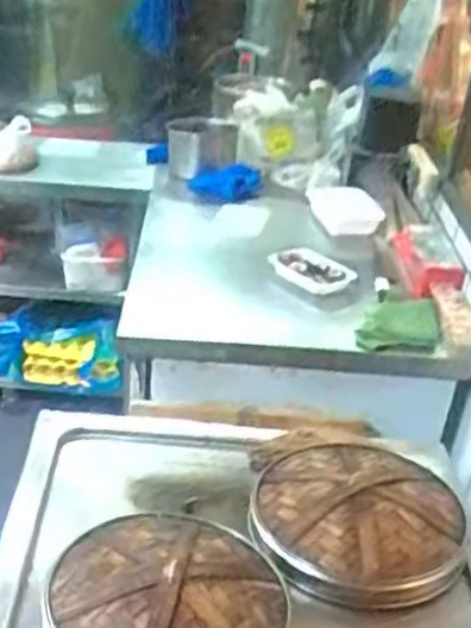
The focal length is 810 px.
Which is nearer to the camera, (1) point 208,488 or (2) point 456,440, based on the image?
(1) point 208,488

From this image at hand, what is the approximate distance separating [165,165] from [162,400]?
988mm

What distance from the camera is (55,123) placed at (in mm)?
2494

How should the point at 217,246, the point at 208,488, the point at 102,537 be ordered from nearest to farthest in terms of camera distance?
the point at 102,537
the point at 208,488
the point at 217,246

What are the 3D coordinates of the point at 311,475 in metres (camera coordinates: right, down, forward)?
(0.103, 0.221, 1.112)

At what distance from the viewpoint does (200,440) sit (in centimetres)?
125.7

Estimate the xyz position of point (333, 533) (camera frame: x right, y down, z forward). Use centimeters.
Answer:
(12.4, 27.7, 102.2)

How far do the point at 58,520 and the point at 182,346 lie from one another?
36.7 cm

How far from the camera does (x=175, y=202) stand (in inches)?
79.90

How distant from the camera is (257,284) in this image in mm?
1657

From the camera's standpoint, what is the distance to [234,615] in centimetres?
88.3

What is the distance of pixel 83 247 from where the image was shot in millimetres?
2134

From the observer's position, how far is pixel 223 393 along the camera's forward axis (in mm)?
1427

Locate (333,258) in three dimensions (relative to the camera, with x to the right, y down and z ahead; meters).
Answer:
(0.193, -0.108, 1.657)

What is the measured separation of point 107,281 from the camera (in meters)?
2.154

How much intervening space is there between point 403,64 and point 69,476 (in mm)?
1432

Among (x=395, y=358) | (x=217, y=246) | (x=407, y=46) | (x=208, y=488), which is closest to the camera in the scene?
(x=208, y=488)

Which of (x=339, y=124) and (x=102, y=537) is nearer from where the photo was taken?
(x=102, y=537)

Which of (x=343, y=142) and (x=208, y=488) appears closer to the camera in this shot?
(x=208, y=488)

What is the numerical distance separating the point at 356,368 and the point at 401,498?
0.377 m

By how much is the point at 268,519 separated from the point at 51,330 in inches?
52.11

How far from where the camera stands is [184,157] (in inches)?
88.74

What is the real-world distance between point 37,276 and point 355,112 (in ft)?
3.082
